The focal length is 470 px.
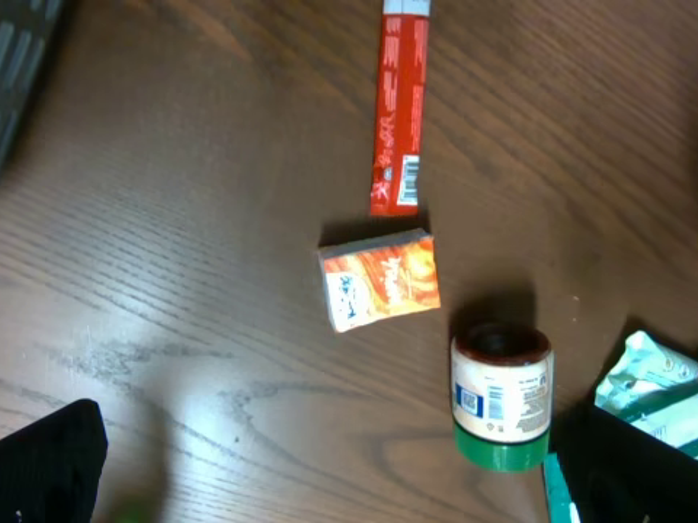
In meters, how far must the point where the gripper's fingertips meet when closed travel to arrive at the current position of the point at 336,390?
0.26

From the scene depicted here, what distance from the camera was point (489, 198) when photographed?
0.34m

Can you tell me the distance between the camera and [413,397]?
36.6 centimetres

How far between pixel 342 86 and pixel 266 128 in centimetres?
5.4

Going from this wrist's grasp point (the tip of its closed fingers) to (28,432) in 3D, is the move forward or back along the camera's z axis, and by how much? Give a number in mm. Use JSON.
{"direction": "back", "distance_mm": 20}

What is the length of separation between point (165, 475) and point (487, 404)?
0.23 m

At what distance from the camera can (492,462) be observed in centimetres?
32.6

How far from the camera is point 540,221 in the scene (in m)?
0.35

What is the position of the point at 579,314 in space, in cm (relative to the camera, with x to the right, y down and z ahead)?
(18.2, 4.2, 38.1)

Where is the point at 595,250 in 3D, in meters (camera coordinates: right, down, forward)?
(0.188, -0.008, 0.369)

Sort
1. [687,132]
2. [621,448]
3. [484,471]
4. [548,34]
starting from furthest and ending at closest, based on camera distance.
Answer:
[484,471] > [687,132] > [548,34] > [621,448]

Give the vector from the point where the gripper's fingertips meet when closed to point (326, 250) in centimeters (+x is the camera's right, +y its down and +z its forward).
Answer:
(-0.9, -4.1, 20.8)

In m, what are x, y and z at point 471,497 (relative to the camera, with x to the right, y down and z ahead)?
(0.104, 0.202, 0.405)

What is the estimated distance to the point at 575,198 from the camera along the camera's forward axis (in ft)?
1.16

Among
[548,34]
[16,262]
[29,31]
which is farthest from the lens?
[548,34]

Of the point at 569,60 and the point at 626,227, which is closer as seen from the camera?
the point at 569,60

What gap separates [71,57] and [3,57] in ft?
0.23

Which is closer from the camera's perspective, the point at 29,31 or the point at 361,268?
the point at 29,31

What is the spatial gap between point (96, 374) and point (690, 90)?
465 millimetres

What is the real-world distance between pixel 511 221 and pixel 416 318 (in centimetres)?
9.8

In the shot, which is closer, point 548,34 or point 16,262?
point 16,262

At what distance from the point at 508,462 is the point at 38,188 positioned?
346 millimetres

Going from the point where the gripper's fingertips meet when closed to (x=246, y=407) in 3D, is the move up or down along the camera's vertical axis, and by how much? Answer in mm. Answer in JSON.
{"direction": "down", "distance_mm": 72}

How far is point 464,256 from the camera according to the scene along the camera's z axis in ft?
1.13

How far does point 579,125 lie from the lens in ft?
1.11

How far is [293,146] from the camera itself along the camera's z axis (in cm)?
29.8

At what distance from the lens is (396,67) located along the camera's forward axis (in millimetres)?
292
